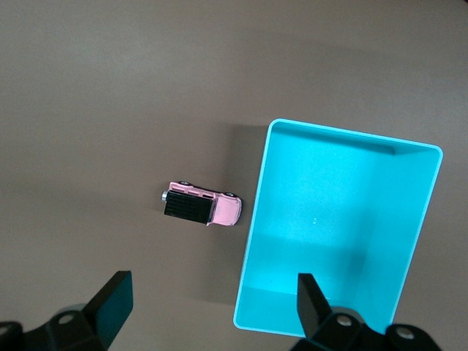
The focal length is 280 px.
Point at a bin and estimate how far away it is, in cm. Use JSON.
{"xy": [344, 220], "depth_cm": 49.5}
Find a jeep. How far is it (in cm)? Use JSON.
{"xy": [202, 208], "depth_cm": 44.8}
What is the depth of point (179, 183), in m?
0.474
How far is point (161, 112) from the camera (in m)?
0.463
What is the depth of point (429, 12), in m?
0.438
